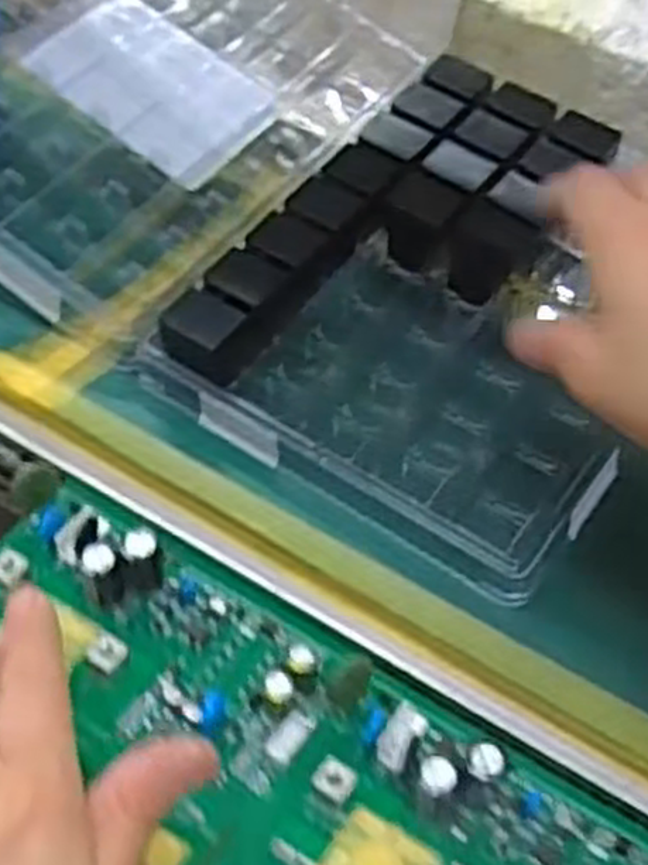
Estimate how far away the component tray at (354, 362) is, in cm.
41.7
